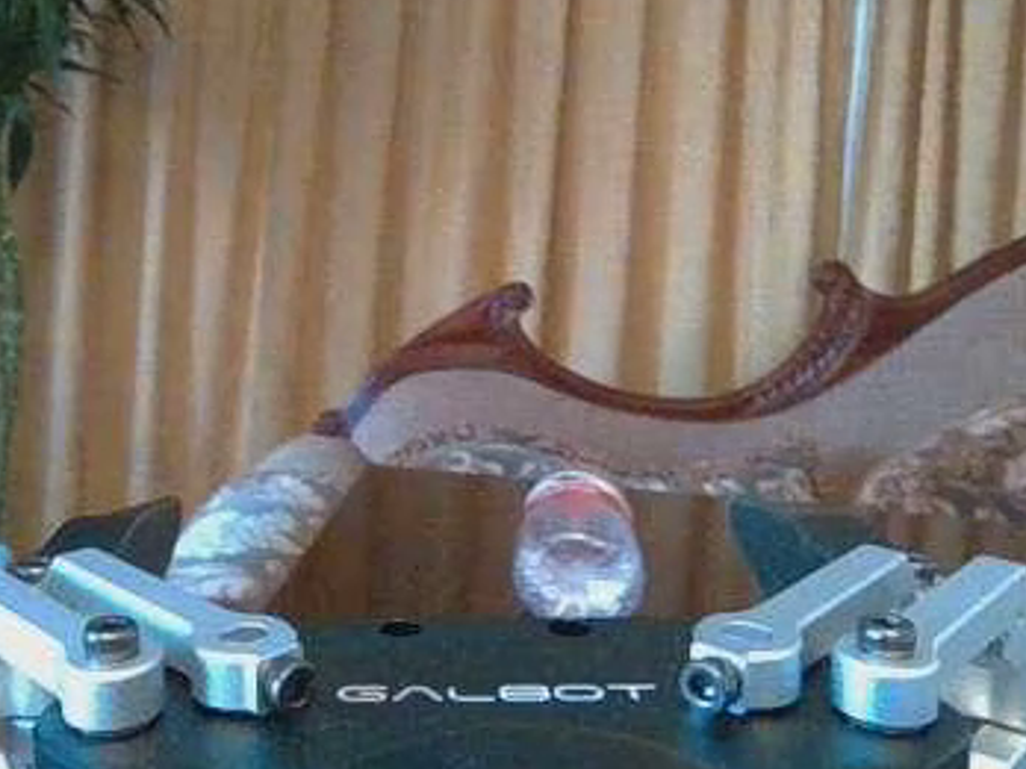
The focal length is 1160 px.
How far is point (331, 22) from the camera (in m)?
2.637
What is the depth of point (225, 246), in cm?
267.8
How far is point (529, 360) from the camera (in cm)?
207.1
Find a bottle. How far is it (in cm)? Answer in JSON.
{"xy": [576, 552], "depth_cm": 59.8}
